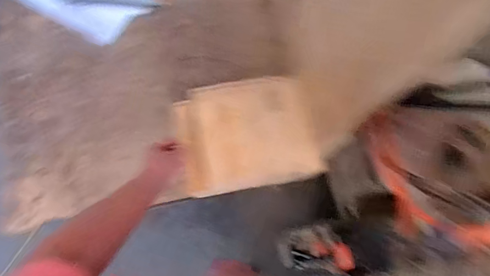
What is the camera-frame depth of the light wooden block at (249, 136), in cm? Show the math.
Edges: (184, 185), (324, 161)
Real size across the line of sight ≈ 27.4 cm
Apparent size = √((324 − 184)² + (185 − 161)²) = 142 px
Focal length ≈ 350 px
Distance = focal length × real size ÷ apparent size = 350 × 27.4 ÷ 142 = 67.5 cm
